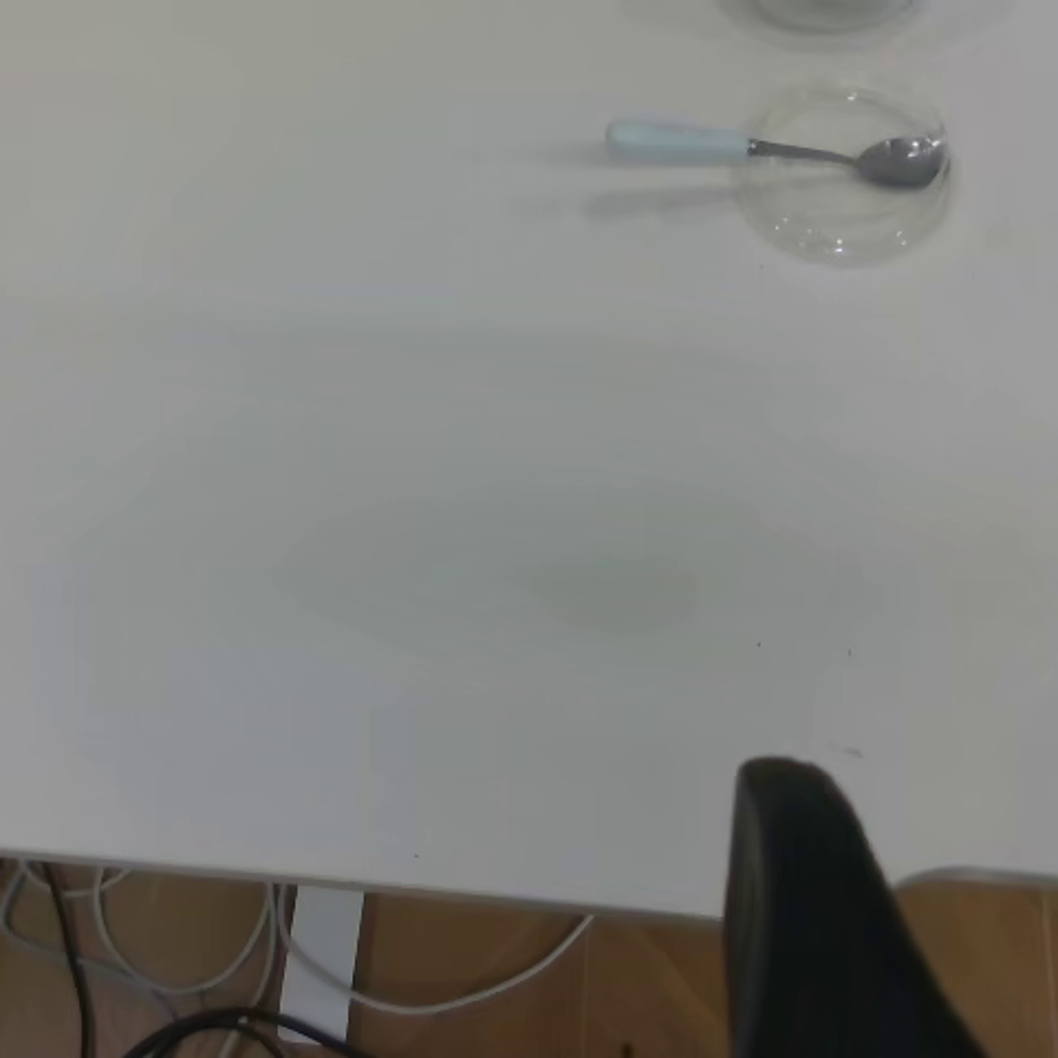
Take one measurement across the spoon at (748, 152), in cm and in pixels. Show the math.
True span ~ 13.9 cm
Opposite edges: (606, 144), (945, 164)
Span in pixels = sqrt((945 - 606)**2 + (164 - 144)**2) = 340 px
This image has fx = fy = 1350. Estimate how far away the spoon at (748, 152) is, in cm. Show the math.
Depth = focal length * true span / span in pixels = 1350 * 13.9 / 340 = 55.2 cm
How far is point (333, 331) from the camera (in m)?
0.545
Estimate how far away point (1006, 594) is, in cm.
48.6
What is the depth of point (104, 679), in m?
0.487
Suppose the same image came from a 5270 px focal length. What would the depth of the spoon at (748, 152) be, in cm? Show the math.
Depth = focal length * true span / span in pixels = 5270 * 13.9 / 340 = 215.4 cm
